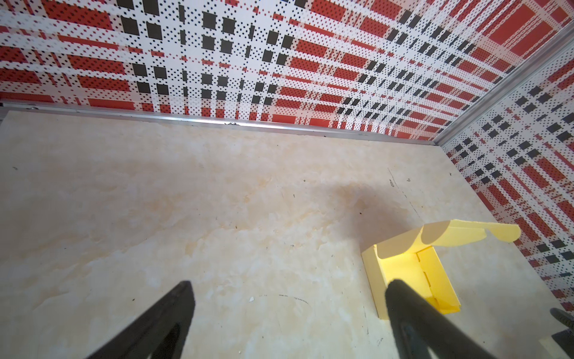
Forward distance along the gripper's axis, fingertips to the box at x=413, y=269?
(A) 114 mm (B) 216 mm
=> (B) 216 mm
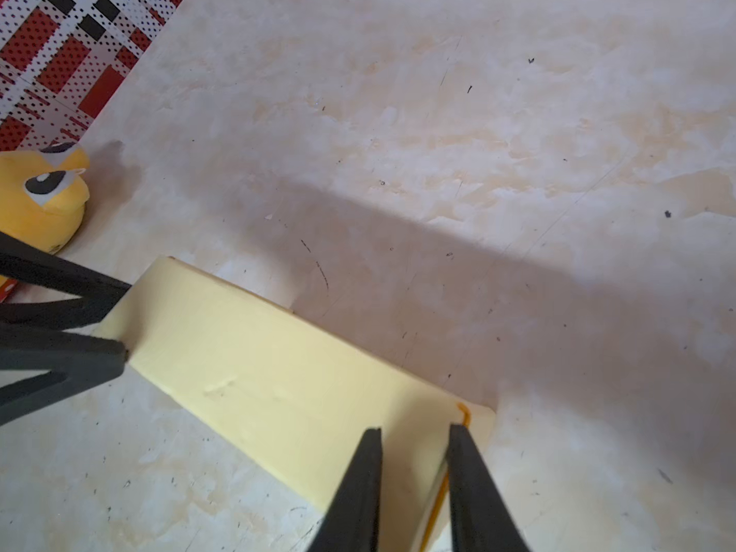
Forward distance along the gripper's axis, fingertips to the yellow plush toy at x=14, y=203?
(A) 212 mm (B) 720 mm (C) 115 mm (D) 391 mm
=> (A) 212 mm
